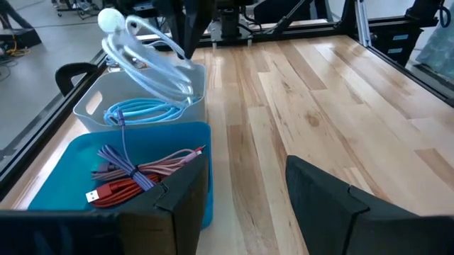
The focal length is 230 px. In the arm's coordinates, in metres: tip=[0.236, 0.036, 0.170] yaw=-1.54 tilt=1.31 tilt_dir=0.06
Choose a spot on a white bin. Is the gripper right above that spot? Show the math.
White bin: pixel (107, 100)
Where the gripper would land: below the image
Gap right in the image ≈ -0.255 m
Gap up in the image ≈ 0.311 m
Image right, in the arm's axes = (cos(yaw), sin(yaw)) = (cos(-1.54), sin(-1.54)) = (0.031, -1.000)
Image up, in the arm's axes = (-sin(yaw), cos(yaw)) = (1.000, 0.031)
Move = gap right × image right + gap up × image up = -0.255 × (0.031, -1.000) + 0.311 × (1.000, 0.031) = (0.303, 0.265) m
Goal = tip + move = (0.236, 0.036) + (0.303, 0.265) = (0.539, 0.301) m
Length of the move = √(0.303² + 0.265²) = 0.403 m
Lined up (within 0.02 m)? 0.403 ≥ 0.02, so no
